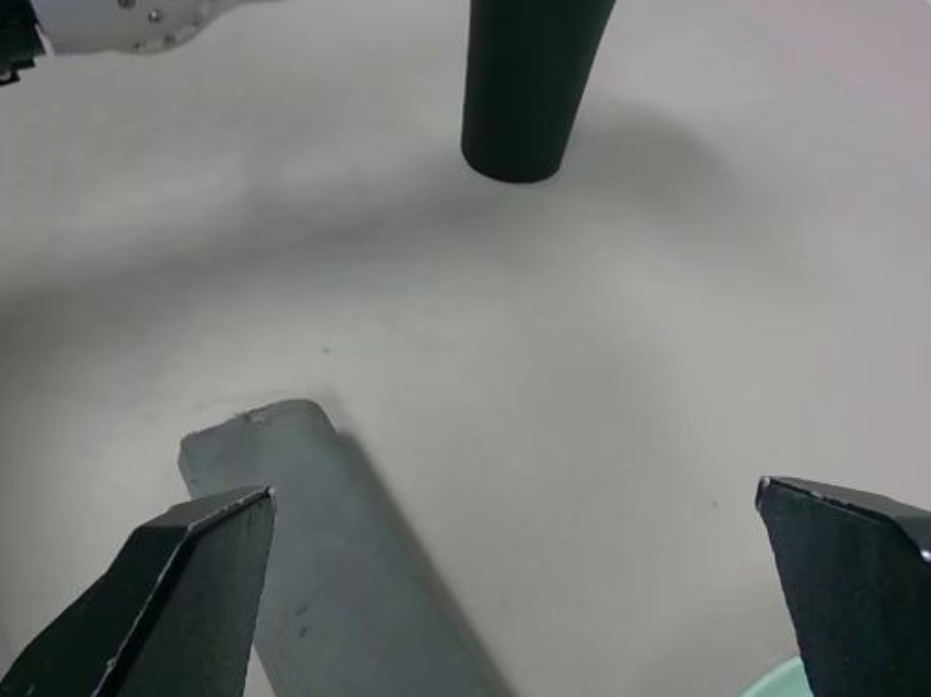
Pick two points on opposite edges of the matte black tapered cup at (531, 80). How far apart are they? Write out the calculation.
Actual span ≈ 6.0 cm
Endpoints: (466, 76), (585, 85)
Apparent span = √((585 − 466)² + (85 − 76)²) = 119 px
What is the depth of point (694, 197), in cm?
39.2
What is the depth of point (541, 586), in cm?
25.8
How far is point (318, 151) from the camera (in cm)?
39.7
